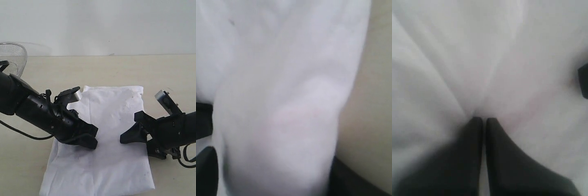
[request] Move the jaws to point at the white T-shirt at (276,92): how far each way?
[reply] Shift it 0.5 cm right and 4.1 cm up.
